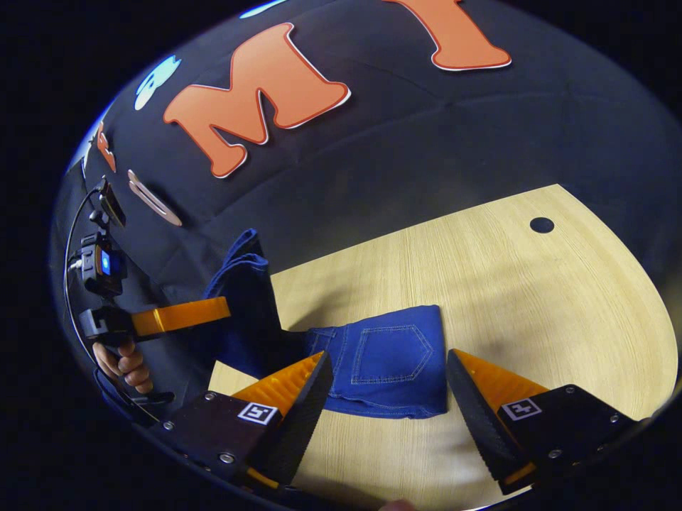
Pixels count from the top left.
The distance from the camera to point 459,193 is 44.5 cm.
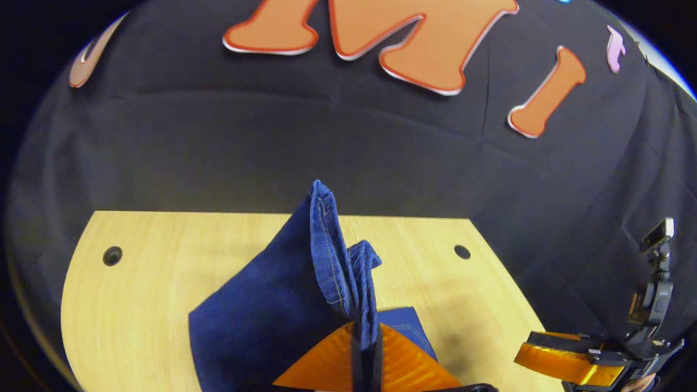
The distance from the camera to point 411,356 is 8.6 cm.
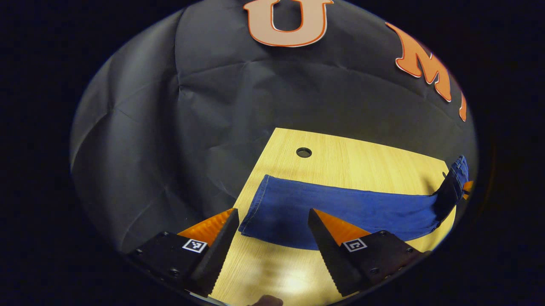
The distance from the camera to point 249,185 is 38.1 cm.
